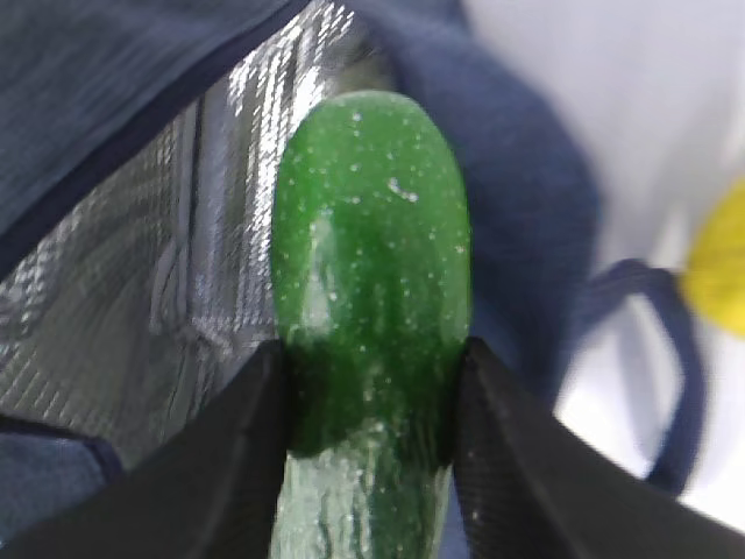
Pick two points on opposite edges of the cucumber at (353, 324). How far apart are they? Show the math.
Actual size ≈ 3.8 cm
Endpoints: (276, 324), (469, 325)
Size in the image = √((469 - 276)² + (325 - 324)²) = 193 px
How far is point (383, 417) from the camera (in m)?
0.105
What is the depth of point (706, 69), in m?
0.203
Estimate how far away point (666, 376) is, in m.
0.239
